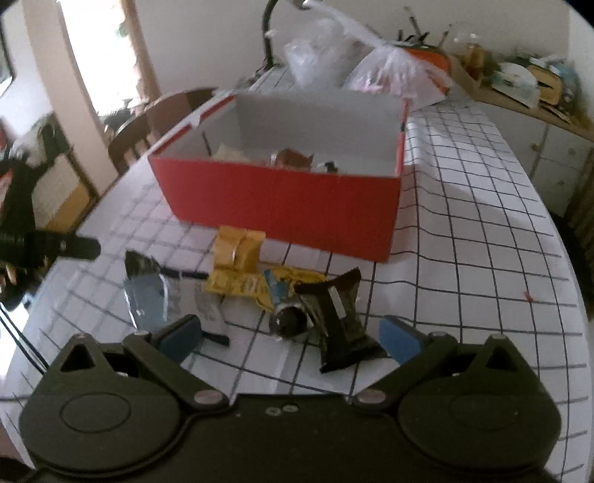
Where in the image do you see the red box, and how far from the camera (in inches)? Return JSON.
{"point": [290, 201], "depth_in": 9.7}
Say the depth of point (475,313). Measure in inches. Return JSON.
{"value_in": 8.6}
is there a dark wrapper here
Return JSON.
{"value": true}
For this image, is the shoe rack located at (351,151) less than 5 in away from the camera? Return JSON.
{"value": null}
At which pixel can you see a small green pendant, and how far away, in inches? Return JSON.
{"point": null, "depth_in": null}
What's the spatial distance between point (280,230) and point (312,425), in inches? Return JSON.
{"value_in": 9.8}
